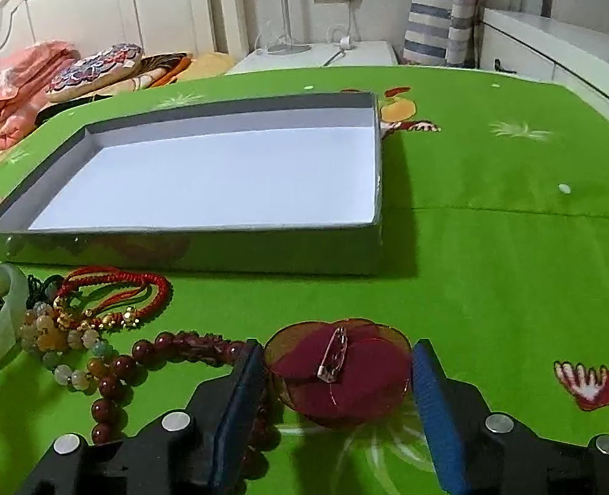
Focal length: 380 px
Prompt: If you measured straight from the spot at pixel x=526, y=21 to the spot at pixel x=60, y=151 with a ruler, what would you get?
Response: 75.3 centimetres

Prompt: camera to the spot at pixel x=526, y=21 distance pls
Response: 52.5 centimetres

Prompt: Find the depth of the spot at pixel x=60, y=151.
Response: 29.9 centimetres

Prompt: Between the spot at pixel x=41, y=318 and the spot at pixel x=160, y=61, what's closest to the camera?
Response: the spot at pixel x=41, y=318

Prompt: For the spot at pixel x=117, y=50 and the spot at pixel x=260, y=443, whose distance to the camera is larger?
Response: the spot at pixel x=117, y=50

